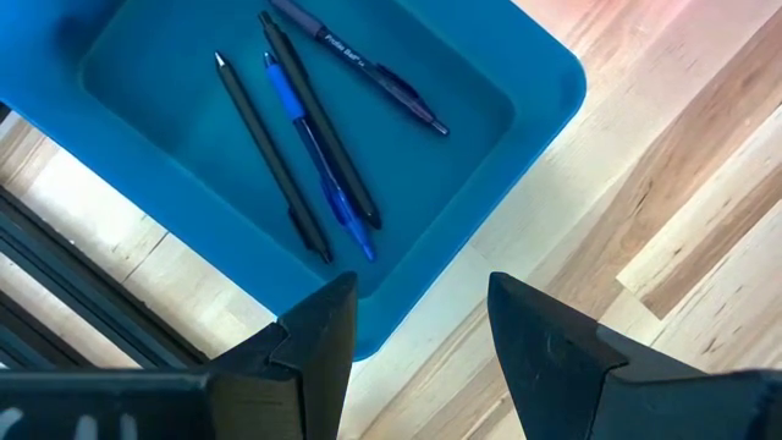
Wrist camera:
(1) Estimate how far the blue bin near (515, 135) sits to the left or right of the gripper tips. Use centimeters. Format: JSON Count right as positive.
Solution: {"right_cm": 6.5}
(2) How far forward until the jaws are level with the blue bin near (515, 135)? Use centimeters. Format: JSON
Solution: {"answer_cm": 15.5}
